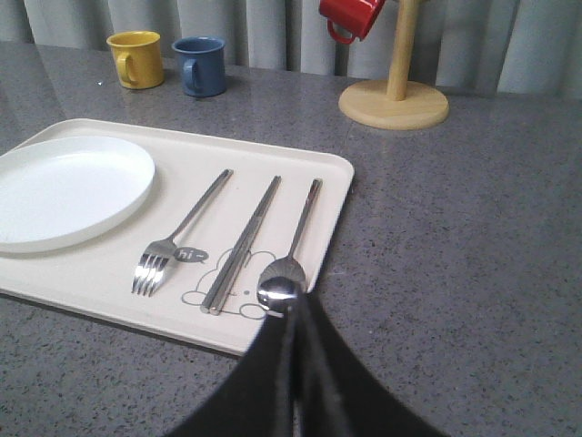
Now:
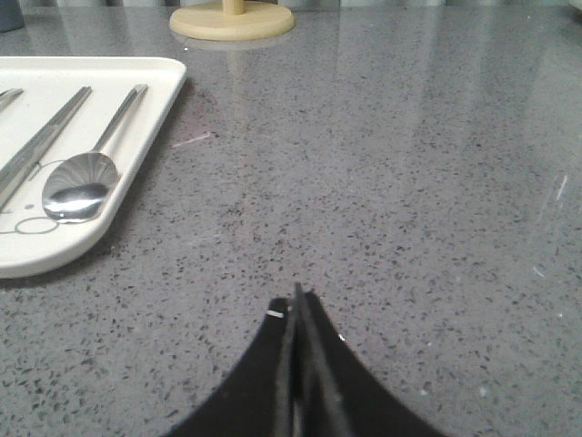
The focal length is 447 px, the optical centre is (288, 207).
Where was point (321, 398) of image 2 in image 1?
on the gripper
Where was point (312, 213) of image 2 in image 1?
[443, 344]
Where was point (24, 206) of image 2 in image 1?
[243, 291]
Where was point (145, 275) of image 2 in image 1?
hidden
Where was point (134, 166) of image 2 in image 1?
[316, 275]
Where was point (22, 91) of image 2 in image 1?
[233, 172]
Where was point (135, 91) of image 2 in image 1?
[313, 188]
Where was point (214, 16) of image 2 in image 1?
[378, 101]
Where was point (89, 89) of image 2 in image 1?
[279, 178]
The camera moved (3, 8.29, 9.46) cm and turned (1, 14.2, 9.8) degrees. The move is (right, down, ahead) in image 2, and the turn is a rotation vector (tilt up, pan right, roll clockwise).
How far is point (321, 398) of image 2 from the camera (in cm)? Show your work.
Same point in image 1: it moves with the camera, so can't triangulate
Depth ≈ 7.1 cm
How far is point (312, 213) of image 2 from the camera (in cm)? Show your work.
Same point in image 1: (443, 344)
Lens distortion: small
Corrected for the turn = (443, 344) rotated by (-1, -14.2, -9.8) degrees = (348, 327)
Disparity in y = 327 - 213 = 114 px
Pixels from centre = 327 - 207 = 120 px
Depth = (focal length × move down - pixels from centre × move ahead) / disparity = (447 × 8.29 - 120 × 9.46) / 114 = (3705.63 - 1135.2) / 114 = 2570.43 / 114 = 22.5 cm
